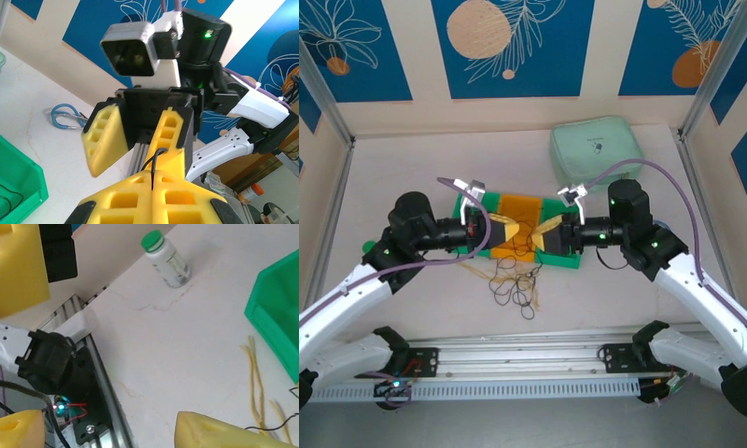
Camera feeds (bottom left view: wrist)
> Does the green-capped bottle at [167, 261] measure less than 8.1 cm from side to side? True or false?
True
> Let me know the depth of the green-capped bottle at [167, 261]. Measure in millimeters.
Its depth is about 519 mm.
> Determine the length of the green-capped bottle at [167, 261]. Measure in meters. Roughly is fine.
I'd guess 0.11 m.
